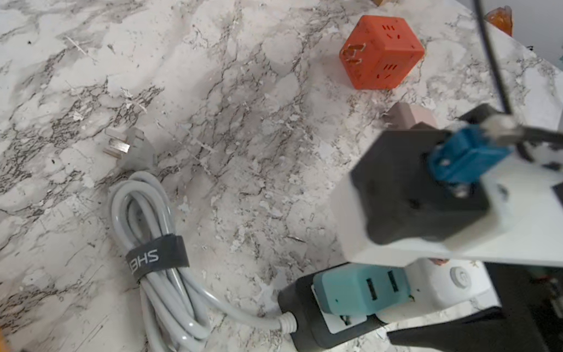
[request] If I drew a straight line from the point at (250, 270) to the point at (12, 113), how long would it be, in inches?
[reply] ~9.5 in
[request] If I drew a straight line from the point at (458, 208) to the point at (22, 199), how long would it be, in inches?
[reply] ~11.0 in
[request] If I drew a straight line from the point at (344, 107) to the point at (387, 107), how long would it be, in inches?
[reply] ~2.4 in
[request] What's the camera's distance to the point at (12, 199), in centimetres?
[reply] ~24.8 cm
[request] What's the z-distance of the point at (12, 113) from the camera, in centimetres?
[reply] ~27.9 cm
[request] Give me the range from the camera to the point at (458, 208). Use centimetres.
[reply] ~13.4 cm
